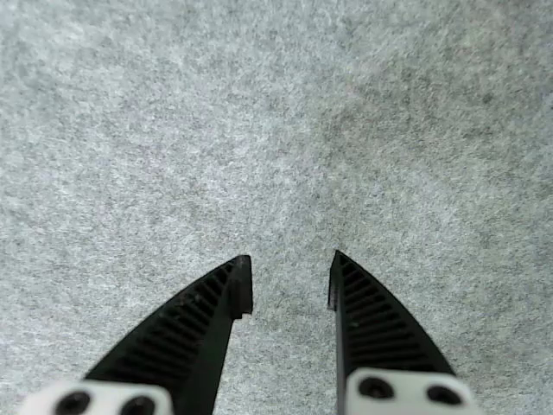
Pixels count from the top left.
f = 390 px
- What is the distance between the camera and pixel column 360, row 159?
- 167 mm
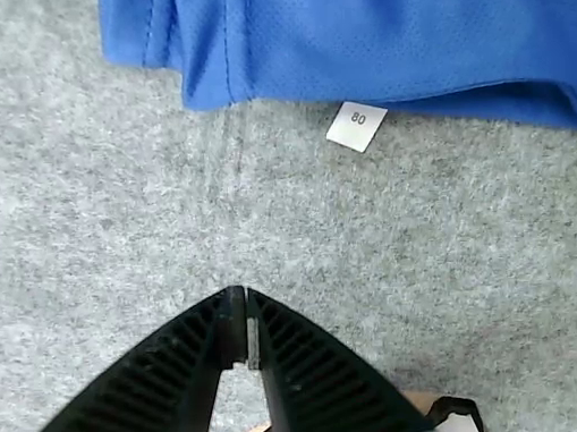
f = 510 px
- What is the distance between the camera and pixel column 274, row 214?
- 179 mm
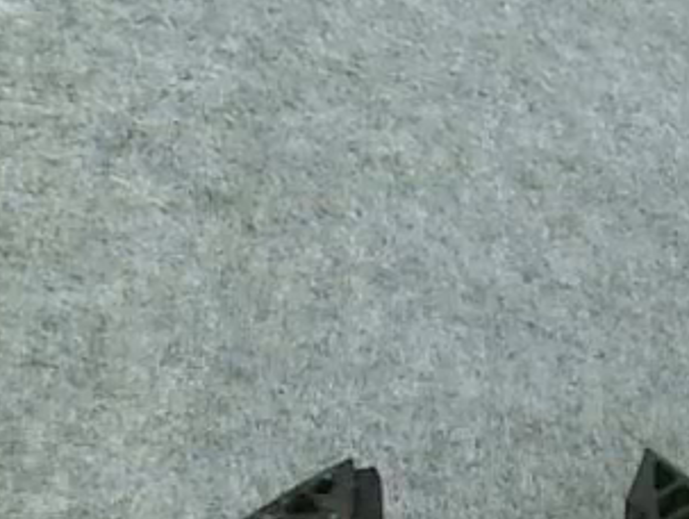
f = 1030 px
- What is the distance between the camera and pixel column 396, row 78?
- 332 mm
